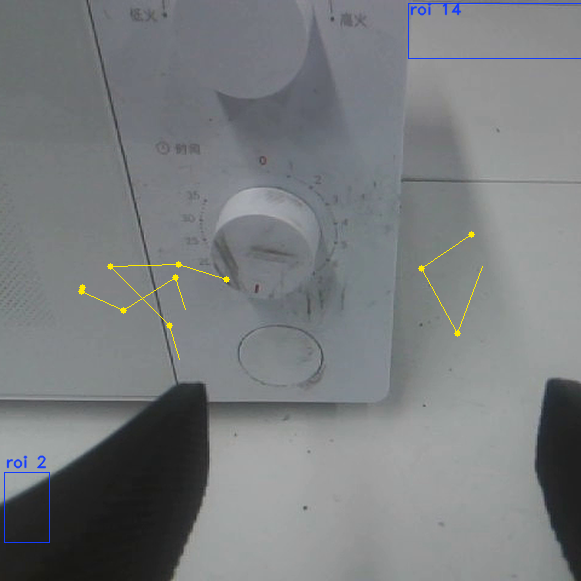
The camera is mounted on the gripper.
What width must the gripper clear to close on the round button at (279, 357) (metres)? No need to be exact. approximately 0.04 metres
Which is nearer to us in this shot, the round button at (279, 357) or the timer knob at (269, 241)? the timer knob
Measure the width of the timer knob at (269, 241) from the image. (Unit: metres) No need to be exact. approximately 0.04 metres
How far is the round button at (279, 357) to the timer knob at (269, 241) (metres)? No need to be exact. approximately 0.07 metres
